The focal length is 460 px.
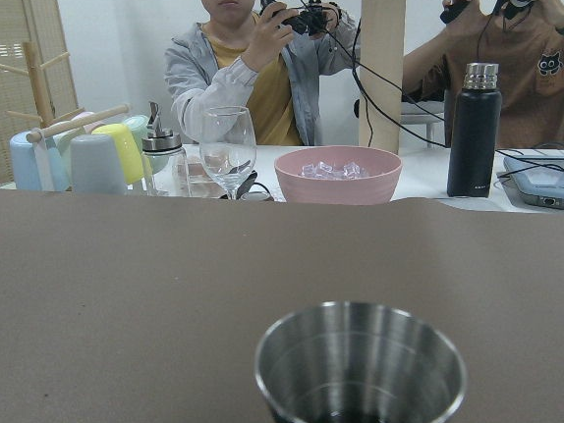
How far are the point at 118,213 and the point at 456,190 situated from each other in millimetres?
566

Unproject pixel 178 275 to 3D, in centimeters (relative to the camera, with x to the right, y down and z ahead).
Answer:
(-8.6, 5.3, 37.8)

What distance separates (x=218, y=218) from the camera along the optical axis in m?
0.491

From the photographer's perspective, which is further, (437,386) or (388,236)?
(388,236)

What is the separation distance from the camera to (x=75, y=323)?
32.1cm

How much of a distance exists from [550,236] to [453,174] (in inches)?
15.44

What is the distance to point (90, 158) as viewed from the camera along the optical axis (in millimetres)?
618

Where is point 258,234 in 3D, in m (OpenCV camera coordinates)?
(-0.023, 0.022, 0.449)

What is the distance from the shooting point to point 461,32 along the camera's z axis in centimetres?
110.8

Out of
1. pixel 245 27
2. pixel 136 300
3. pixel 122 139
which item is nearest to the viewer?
pixel 136 300

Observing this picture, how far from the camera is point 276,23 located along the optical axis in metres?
1.037

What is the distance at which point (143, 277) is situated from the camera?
1.243 feet

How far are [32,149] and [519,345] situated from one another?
619 mm

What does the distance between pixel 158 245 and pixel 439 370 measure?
358 millimetres

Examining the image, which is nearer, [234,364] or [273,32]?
[234,364]

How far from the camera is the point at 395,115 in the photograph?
104.6 centimetres

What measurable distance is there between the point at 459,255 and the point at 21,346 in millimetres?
339

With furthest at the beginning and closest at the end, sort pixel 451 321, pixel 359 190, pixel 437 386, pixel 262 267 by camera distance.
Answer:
pixel 359 190, pixel 262 267, pixel 451 321, pixel 437 386

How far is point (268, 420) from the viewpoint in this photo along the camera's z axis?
234 mm

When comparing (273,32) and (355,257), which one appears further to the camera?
(273,32)

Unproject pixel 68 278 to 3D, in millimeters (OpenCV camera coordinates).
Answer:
(-179, 56, 382)

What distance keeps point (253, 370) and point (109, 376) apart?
0.277ft

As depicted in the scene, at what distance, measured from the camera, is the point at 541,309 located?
0.314m
